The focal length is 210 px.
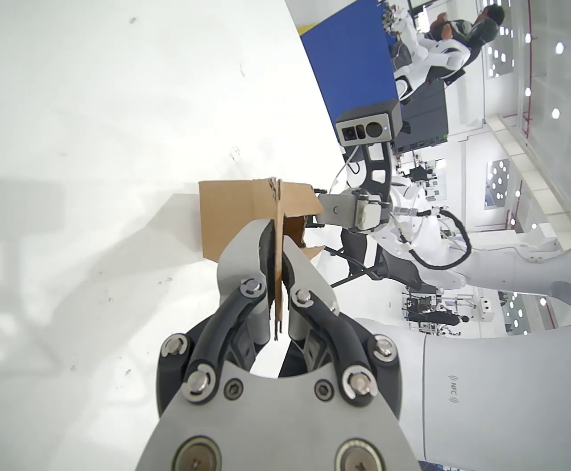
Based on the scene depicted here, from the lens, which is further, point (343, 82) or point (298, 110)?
point (343, 82)

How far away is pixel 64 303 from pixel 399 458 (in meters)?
0.206

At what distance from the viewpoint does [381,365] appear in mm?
67

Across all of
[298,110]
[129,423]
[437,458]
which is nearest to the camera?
[129,423]

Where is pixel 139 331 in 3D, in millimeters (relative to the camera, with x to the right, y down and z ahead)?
(-121, 79, 183)

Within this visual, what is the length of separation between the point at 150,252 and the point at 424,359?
44.4 centimetres

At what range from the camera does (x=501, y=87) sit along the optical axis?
4640 mm

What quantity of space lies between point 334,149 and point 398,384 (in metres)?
0.638

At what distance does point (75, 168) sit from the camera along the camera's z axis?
0.154 meters

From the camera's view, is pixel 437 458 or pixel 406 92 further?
pixel 406 92

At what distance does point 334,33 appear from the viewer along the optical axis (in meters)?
1.073

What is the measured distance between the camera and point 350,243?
4.819ft

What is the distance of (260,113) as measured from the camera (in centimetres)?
34.6

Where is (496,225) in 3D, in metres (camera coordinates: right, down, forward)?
(5.845, -0.437, 5.360)

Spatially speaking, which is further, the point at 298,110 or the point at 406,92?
the point at 406,92

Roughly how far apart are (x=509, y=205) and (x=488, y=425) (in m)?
7.513

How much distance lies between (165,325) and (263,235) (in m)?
0.158

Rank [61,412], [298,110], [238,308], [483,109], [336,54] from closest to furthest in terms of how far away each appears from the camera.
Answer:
[238,308], [61,412], [298,110], [336,54], [483,109]

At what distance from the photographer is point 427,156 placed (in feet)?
19.219

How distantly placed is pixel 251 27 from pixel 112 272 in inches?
16.94

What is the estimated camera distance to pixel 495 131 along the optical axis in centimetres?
514.9

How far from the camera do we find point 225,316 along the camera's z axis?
0.253 feet

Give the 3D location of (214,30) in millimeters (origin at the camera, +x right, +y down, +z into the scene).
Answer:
(-87, -290, 276)
